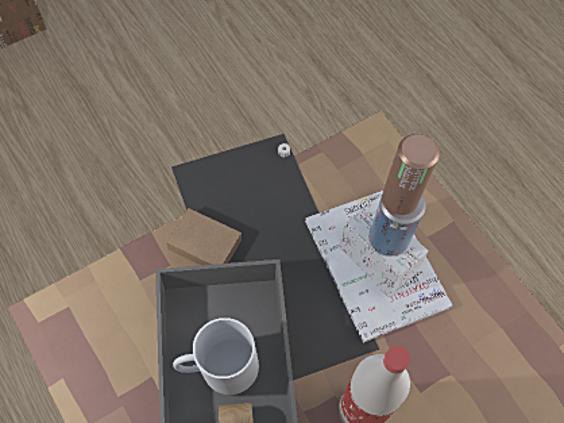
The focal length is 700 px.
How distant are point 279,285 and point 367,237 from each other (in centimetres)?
16.1

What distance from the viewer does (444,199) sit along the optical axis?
4.198ft

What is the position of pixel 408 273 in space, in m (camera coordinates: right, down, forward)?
(0.205, 0.101, 1.134)

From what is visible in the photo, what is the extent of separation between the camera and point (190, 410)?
1.079m

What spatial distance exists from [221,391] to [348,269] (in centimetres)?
30.2

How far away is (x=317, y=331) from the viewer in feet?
3.774

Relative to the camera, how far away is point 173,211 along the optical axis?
2.202m

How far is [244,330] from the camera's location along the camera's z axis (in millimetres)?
1022

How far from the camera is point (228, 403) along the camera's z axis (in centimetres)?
108.6

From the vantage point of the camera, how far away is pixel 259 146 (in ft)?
4.316

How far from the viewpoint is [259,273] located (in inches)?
45.48

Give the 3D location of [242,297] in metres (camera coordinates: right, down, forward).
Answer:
(-0.067, 0.145, 1.170)

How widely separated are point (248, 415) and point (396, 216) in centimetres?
36.8

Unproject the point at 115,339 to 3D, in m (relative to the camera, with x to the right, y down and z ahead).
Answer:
(-0.273, 0.210, 1.133)

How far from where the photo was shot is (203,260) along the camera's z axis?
1.171 metres
